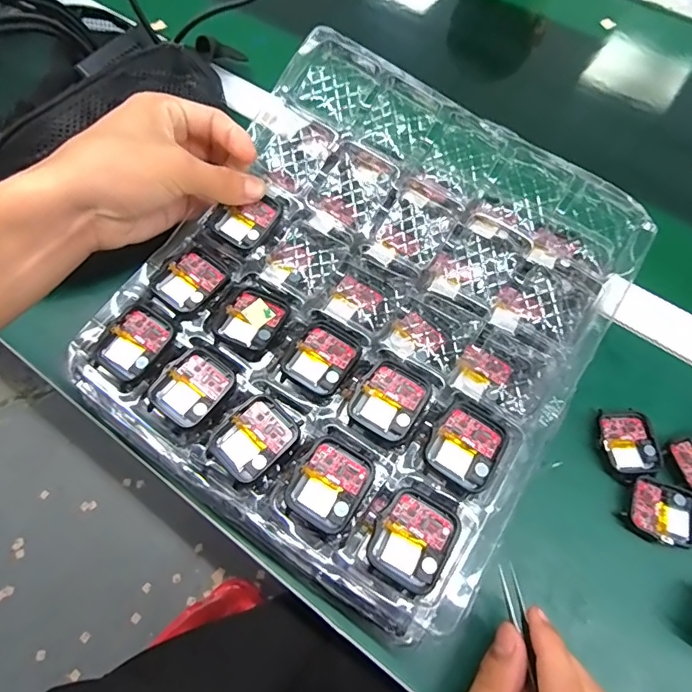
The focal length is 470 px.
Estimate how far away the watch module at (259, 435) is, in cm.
25.8
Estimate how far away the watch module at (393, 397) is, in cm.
26.7
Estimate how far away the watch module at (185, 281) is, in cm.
29.7
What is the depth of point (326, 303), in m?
0.274
